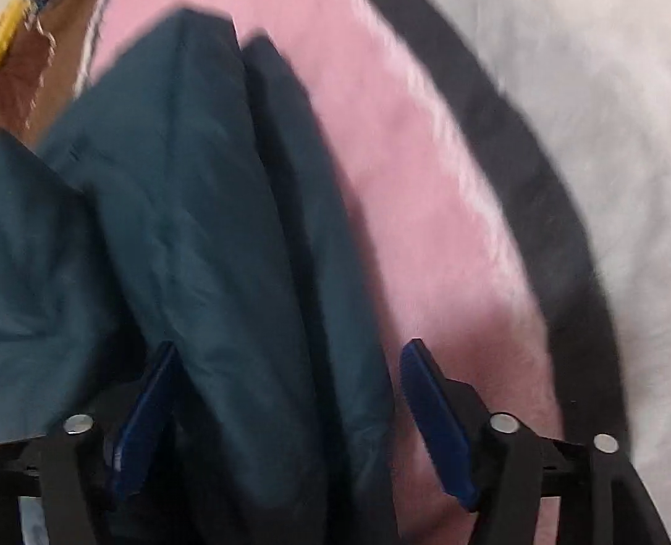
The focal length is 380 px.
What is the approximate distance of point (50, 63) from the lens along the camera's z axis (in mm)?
658

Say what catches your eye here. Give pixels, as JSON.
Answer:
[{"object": "jacket", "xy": [194, 244]}]

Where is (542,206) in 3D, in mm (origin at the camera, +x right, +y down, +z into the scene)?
(72, -22, 117)

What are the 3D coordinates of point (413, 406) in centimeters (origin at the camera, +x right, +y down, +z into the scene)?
(2.3, 3.8, 10.3)

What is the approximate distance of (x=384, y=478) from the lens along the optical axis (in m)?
0.113

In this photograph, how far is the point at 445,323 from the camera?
0.125 meters

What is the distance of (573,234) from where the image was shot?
11.0cm

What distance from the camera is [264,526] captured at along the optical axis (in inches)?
3.43

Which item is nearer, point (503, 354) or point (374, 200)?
point (503, 354)

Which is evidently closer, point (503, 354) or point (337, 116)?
point (503, 354)

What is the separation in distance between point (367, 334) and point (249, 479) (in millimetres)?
61

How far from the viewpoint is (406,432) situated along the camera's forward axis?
0.126 meters

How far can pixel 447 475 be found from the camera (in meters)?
0.076

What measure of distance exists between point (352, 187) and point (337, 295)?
47 mm

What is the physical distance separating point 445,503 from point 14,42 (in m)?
1.493

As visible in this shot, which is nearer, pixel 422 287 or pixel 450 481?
pixel 450 481

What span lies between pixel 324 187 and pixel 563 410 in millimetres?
119

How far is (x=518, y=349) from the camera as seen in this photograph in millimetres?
113
